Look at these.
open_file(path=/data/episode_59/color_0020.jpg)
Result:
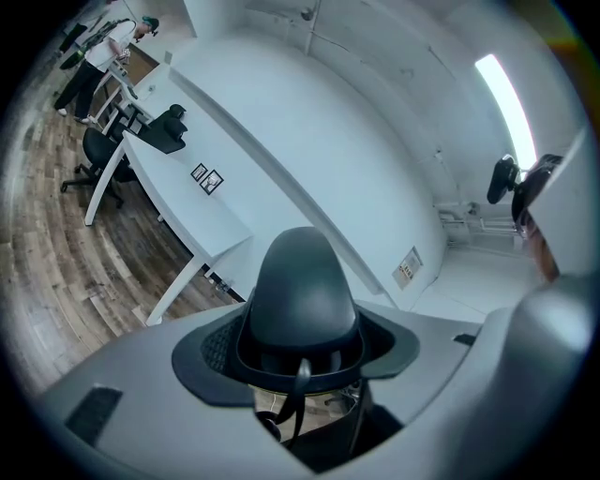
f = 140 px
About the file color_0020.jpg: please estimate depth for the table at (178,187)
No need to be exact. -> 0.7 m
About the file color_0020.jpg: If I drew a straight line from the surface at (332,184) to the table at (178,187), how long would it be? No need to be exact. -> 1.3 m
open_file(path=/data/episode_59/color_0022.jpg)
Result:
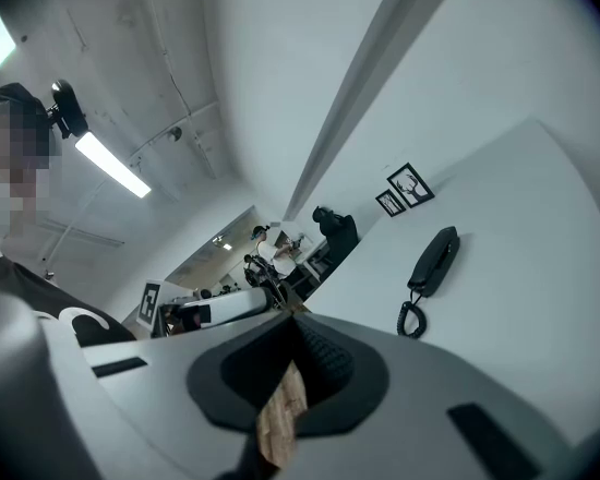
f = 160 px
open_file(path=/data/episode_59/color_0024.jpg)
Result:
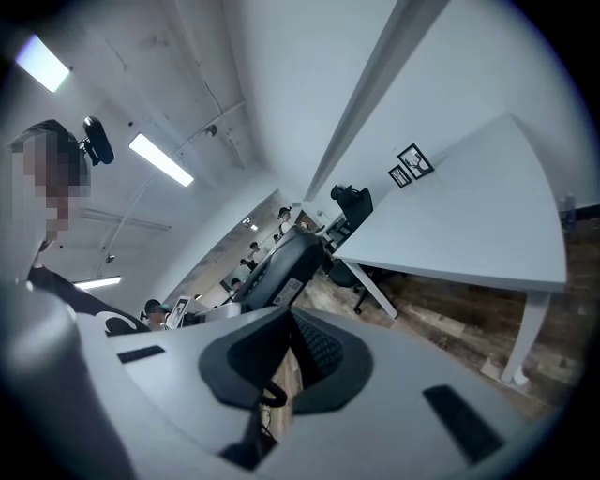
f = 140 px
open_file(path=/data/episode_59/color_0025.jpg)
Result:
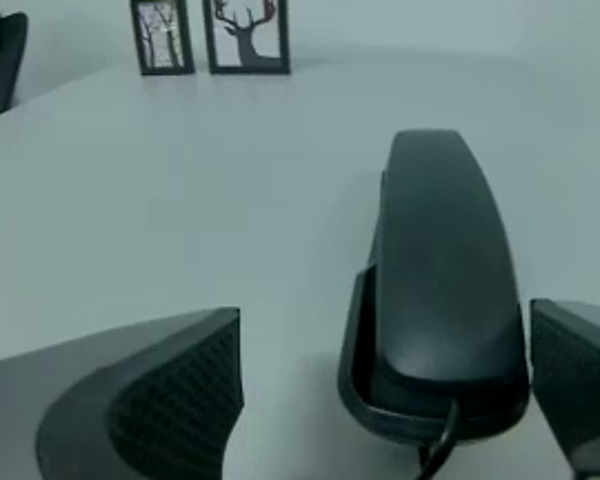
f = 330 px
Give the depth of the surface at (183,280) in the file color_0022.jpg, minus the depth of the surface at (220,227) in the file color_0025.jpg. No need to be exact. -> 3.5 m
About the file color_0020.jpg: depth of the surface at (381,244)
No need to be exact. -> 1.6 m
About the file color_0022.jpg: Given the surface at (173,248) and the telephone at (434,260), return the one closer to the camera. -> the telephone at (434,260)
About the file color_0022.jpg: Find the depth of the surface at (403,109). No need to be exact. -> 0.6 m
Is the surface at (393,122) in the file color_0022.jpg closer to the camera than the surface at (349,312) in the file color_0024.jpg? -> yes
